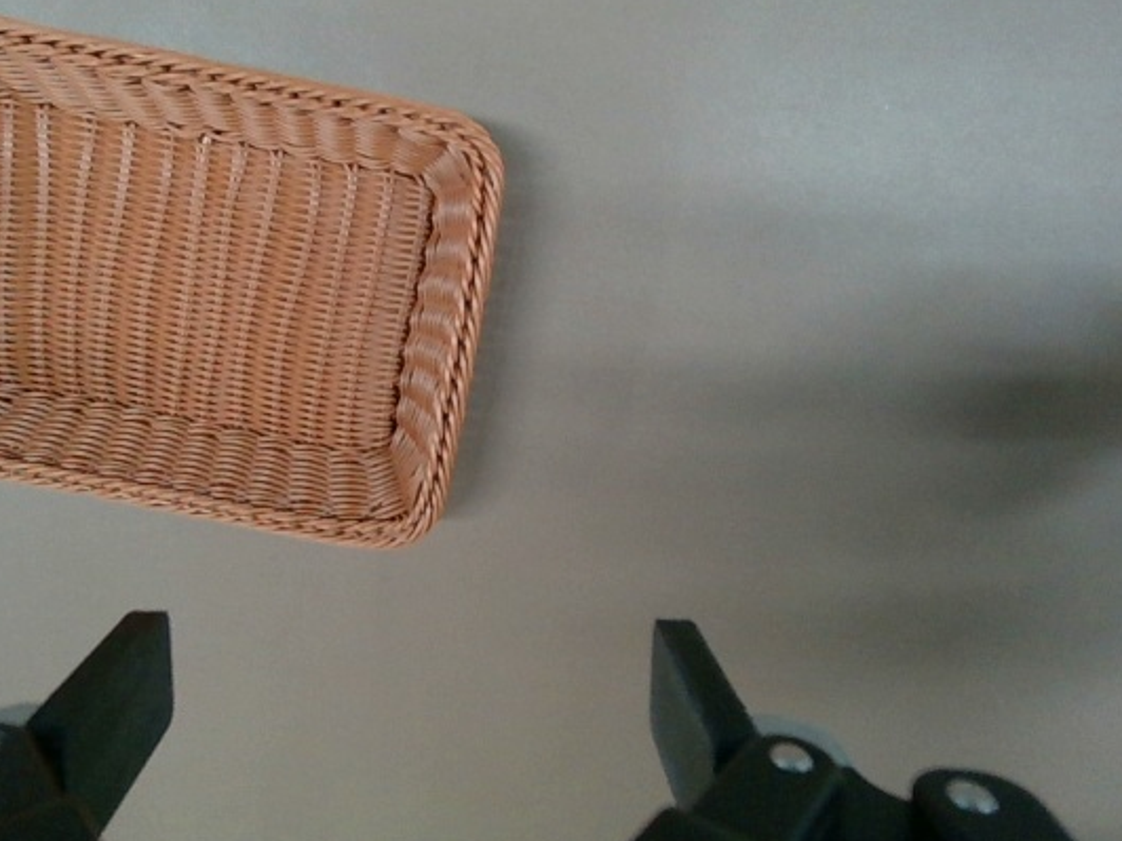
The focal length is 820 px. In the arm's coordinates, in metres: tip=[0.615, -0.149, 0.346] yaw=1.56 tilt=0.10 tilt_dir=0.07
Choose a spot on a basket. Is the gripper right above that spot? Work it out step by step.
Basket: at (458, 348)
Where the gripper would land: (441, 367)
Offset right in the picture ≈ 0.010 m
Offset up in the picture ≈ 0.010 m
Picture right, in the arm's axes = (cos(yaw), sin(yaw)) = (cos(1.56), sin(1.56)) = (0.011, 1.000)
Picture up, in the arm's axes = (-sin(yaw), cos(yaw)) = (-1.000, 0.011)
Move = offset right × picture right + offset up × picture up = 0.010 × (0.011, 1.000) + 0.010 × (-1.000, 0.011) = (-0.010, 0.010) m
Target = tip + move = (0.615, -0.149) + (-0.010, 0.010) = (0.605, -0.139) m
Length of the move = √((-0.010)² + 0.010²) = 0.014 m
Lined up (within 0.02 m)? 0.014 < 0.02, so yes
